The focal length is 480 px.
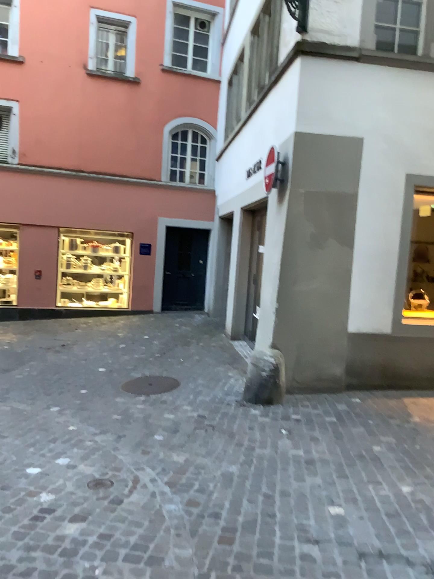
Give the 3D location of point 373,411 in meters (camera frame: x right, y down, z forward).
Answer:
(1.54, 1.26, 4.75)

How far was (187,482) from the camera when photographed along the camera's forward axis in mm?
3174

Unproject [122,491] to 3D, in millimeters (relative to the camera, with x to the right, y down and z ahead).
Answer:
(-584, 1288, 2998)

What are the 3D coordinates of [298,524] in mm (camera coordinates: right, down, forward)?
(457, 1342, 2684)

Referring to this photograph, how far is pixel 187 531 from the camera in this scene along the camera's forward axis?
2.59m

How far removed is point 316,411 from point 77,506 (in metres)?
2.64

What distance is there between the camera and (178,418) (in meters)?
4.44

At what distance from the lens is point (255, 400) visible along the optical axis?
16.1ft

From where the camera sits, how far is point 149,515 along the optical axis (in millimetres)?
2721

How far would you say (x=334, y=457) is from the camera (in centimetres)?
362

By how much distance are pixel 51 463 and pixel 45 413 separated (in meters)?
1.19

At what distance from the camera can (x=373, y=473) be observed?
3359 mm

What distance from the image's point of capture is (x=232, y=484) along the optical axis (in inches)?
124

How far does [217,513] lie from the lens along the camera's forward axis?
2.79 metres
